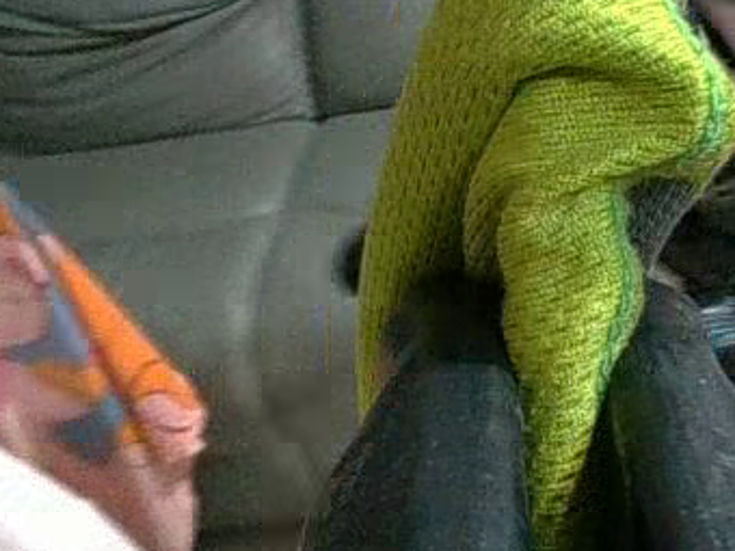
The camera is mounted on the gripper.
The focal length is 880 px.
[request] I'd like to know the distance between the surface at (156, 379) and the surface at (548, 154).
[a] 30.3in
[b] 21.1in
[c] 43.6in
[d] 14.6in
[reply] [a] 30.3in
[request] Is the surface at (537, 331) more in the foreground than the surface at (236, 275)?
[a] Yes
[b] No
[reply] [a] Yes
[request] Compute the depth of the surface at (543, 521) in camera coordinates.
[a] 5.5in
[b] 2.6in
[reply] [b] 2.6in
[request] Measure how much further back the surface at (156, 303) is relative to the surface at (156, 379).
[a] 10.5in
[b] 15.2in
[c] 7.3in
[d] 5.0in
[reply] [d] 5.0in
